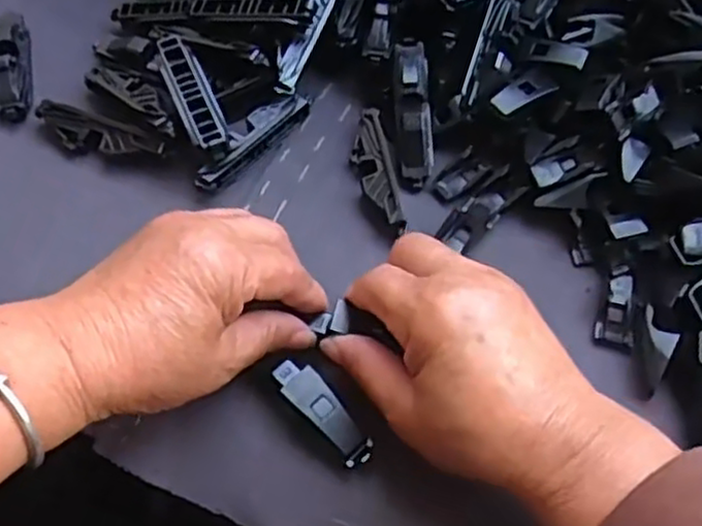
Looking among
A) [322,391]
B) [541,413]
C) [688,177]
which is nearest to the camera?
[541,413]

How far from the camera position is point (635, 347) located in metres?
0.35

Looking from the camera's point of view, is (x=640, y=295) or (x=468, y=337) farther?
(x=640, y=295)

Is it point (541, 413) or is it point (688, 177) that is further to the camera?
point (688, 177)

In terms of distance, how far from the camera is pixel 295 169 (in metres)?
0.40

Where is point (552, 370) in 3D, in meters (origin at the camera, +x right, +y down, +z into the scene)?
(0.078, 0.042, 0.285)

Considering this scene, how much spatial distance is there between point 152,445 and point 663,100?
307mm

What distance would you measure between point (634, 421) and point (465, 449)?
0.07m

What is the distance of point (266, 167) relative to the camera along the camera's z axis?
40.3cm

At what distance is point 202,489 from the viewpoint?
335mm

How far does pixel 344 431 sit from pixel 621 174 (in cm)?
18.7

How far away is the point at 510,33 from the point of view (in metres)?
0.40

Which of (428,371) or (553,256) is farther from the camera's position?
(553,256)

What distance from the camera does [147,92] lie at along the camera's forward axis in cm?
39.5

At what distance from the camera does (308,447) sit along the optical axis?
33.2 centimetres

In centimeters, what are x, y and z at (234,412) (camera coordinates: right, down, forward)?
(-5.4, 6.9, 34.0)

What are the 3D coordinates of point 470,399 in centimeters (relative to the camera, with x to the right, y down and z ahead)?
(4.4, 5.0, 27.2)

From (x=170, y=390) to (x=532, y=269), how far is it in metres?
0.19

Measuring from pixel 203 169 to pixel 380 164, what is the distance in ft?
0.30

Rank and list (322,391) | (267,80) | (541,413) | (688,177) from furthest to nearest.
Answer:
(267,80), (688,177), (322,391), (541,413)

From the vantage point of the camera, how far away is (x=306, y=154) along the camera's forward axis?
40.8 centimetres

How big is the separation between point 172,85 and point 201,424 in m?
0.18

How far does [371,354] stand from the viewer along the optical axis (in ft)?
1.03
